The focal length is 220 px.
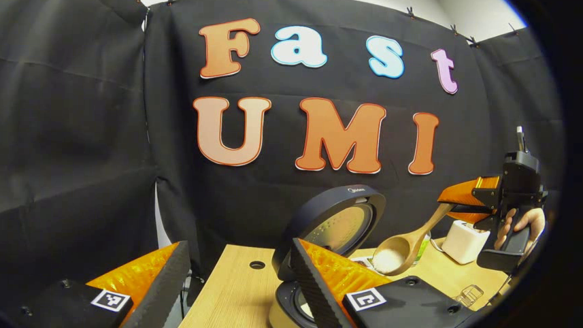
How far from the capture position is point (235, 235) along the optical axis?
3.120ft

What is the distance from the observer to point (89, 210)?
0.426m

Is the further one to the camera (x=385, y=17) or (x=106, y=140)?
(x=385, y=17)

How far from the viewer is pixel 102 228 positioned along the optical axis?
477mm

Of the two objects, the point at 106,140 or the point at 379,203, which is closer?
the point at 379,203

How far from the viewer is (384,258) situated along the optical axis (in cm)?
32.6

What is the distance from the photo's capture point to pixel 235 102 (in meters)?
0.806

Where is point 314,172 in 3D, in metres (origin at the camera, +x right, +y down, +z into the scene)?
(0.094, 0.039, 0.866)

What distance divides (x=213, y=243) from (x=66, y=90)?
994mm

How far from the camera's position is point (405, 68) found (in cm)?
81.7

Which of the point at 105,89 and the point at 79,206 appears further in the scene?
the point at 105,89

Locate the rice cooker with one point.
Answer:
(292, 320)

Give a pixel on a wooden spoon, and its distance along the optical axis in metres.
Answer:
(399, 252), 0.311 metres

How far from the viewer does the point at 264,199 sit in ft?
2.917

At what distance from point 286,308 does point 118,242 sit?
649 millimetres

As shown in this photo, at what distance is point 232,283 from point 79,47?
1.008 metres

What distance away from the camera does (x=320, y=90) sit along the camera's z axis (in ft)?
2.681

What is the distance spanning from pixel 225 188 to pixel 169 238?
18.77 inches

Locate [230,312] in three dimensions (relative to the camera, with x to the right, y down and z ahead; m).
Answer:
(-0.129, 0.464, 0.445)
